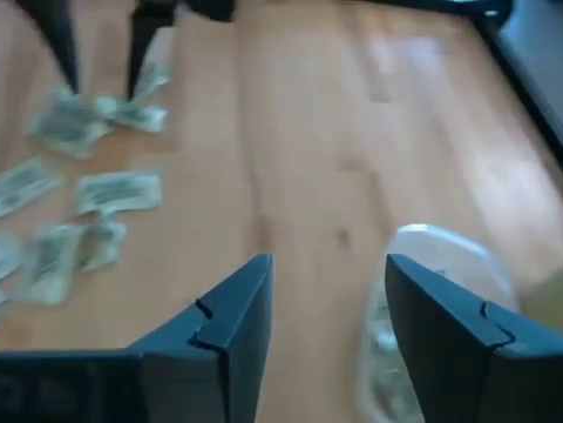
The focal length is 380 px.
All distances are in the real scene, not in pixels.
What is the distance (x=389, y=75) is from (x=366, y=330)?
1.015 ft

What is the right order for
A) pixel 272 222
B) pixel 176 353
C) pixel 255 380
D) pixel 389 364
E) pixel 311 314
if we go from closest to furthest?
pixel 176 353 < pixel 255 380 < pixel 389 364 < pixel 311 314 < pixel 272 222

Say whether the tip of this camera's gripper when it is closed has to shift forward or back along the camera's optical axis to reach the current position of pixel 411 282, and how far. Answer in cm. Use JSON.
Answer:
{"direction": "back", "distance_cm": 2.1}

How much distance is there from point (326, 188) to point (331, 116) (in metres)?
0.091

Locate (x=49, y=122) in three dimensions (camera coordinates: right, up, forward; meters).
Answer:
(-0.190, 0.073, 0.321)

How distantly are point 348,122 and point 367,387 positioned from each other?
24.9cm

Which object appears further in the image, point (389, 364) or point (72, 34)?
point (72, 34)

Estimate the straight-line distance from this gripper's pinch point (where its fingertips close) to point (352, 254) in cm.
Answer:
20.4

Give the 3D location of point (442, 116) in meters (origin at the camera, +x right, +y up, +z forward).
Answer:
(0.182, 0.107, 0.421)

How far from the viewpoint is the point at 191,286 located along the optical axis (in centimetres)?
27.1

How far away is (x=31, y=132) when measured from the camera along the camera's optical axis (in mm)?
314

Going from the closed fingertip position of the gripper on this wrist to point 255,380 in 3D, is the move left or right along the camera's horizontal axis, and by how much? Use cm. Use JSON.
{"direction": "left", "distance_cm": 2.2}

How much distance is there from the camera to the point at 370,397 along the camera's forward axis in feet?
0.804

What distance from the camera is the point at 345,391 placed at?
251mm

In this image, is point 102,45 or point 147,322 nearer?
point 147,322

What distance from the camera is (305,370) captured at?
10.01 inches

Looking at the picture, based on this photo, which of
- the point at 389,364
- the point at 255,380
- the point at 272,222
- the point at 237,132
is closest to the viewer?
the point at 255,380

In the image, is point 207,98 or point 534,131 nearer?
point 207,98

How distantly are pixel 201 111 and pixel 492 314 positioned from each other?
331 mm

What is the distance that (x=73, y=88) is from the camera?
0.984 ft

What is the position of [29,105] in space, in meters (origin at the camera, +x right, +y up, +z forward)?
(-0.211, 0.089, 0.328)

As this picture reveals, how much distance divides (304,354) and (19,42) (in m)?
0.377

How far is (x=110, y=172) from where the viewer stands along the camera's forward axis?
30.8 centimetres

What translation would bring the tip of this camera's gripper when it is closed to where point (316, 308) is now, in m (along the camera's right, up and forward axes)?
(0.009, -0.053, 0.170)

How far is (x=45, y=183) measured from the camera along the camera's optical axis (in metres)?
0.291

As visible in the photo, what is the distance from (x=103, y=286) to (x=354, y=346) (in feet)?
0.579

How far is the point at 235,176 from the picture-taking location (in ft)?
1.072
